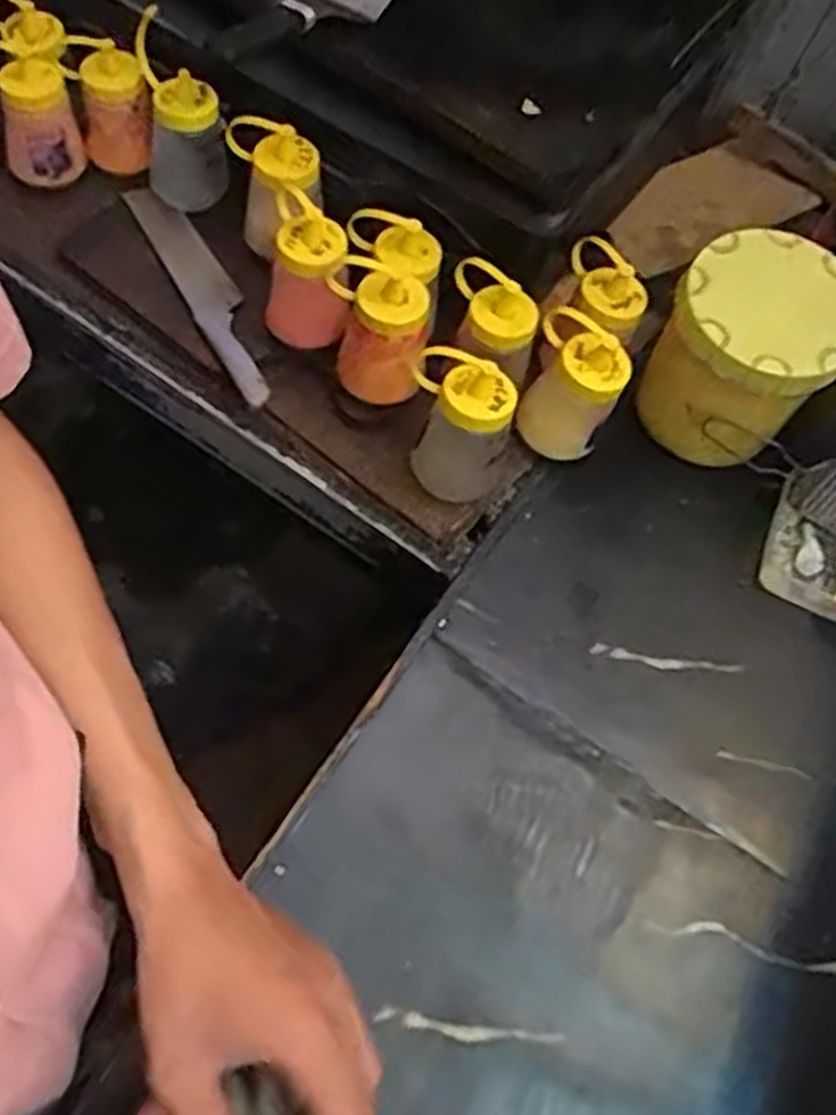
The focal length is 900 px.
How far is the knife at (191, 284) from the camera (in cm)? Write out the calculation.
Opposite edges: (140, 188), (266, 403)
Real size across the line of sight ≈ 22.7 cm
Size in pixels = √((266 - 140)² + (403 - 188)²) = 249 px
Distance from the camera = focal length · real size / size in pixels = 900 · 22.7 / 249 = 82.0 cm
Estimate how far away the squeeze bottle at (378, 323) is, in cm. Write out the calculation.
Opposite edges: (395, 268), (373, 407)
Real size across the line of sight ≈ 11.3 cm
Size in pixels = √((395 - 373)² + (407 - 268)²) = 141 px
Distance from the camera = focal length · real size / size in pixels = 900 · 11.3 / 141 = 72.1 cm
